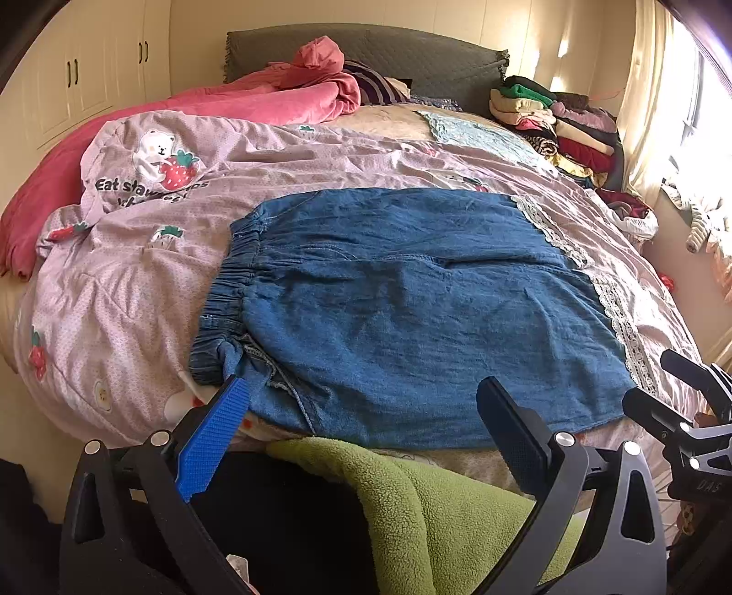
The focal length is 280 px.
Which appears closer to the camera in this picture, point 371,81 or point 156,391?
point 156,391

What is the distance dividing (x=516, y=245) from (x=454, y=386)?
0.749 feet

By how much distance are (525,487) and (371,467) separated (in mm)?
87

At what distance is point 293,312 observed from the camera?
0.23m

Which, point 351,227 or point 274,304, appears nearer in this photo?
point 274,304

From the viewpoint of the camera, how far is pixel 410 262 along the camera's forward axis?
26.2 cm

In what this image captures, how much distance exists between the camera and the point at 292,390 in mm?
177

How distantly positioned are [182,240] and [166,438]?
0.31 meters

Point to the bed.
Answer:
(618, 237)

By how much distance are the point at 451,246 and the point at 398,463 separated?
22.8cm

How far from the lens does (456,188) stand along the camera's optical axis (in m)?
0.45

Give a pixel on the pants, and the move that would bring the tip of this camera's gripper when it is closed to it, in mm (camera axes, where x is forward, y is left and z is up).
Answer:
(411, 293), offset (112, -42, 42)

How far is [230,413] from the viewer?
0.09 meters

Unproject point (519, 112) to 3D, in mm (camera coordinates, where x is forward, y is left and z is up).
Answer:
(1257, -965, 1178)

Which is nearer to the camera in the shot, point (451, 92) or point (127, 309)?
point (127, 309)

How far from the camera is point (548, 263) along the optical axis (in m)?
0.32

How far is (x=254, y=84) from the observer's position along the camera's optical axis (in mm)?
1042

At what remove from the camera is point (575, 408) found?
19.2cm

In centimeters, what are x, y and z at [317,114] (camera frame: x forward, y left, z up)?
(76.1, 15.2, 60.8)
